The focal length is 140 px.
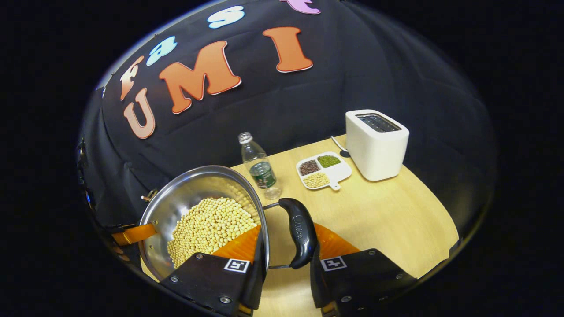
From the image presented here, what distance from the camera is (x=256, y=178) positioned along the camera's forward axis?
0.36 metres

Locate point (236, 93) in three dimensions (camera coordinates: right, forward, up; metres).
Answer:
(-0.197, 0.518, 0.335)

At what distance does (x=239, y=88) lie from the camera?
1.666ft

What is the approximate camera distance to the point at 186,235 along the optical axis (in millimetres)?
171

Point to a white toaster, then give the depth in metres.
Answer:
[376, 143], 0.269 metres

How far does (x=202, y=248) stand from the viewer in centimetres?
14.6

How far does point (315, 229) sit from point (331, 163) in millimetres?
375

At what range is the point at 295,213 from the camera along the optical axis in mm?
117

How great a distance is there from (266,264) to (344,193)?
1.075 feet

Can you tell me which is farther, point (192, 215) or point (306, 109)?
point (306, 109)

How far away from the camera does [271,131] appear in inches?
25.88

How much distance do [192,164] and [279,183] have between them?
557mm

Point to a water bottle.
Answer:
[260,169]

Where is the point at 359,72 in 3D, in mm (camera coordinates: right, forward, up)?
(381, 485, 500)

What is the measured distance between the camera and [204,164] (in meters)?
0.70

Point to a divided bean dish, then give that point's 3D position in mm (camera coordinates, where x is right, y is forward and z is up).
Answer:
[324,169], at (133, 435, -28)

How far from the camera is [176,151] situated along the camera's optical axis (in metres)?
0.61

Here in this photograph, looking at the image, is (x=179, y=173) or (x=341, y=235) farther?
(x=179, y=173)

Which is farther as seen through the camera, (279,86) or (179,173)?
(179,173)

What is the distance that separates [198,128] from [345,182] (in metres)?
0.66

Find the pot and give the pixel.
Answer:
[189,189]
